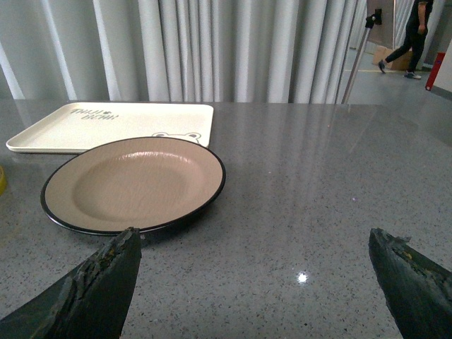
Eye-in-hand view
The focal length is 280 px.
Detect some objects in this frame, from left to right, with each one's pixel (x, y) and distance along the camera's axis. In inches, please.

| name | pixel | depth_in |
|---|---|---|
| yellow object | [3, 183] | 16.3 |
| cream rectangular tray | [78, 127] | 24.7 |
| beige plate | [148, 183] | 15.6 |
| white curtain | [272, 51] | 29.6 |

